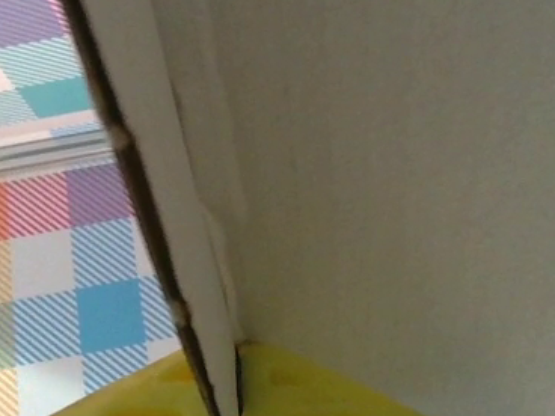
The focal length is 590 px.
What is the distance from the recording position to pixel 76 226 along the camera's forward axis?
828 millimetres

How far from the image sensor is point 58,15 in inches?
22.73

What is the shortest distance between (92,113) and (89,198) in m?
0.13

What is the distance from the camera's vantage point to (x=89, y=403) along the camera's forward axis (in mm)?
73

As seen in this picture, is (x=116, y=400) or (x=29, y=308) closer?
(x=116, y=400)

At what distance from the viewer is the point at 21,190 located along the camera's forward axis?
0.84 m

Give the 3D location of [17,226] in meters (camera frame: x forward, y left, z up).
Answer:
(0.823, 0.372, -0.028)

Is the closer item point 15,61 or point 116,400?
point 116,400

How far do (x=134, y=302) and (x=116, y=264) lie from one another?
2.30 inches

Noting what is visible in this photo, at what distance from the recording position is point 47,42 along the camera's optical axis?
61.5 centimetres

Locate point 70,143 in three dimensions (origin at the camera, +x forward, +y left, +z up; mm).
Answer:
(837, 302, 93)

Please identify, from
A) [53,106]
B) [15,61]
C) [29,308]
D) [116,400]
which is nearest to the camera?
[116,400]

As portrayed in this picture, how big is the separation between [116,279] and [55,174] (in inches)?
7.28

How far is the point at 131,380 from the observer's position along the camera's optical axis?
0.08m

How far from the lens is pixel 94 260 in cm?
81.7

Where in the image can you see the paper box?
[429,92]

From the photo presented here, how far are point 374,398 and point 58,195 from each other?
83.2 cm

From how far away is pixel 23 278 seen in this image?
2.641 feet
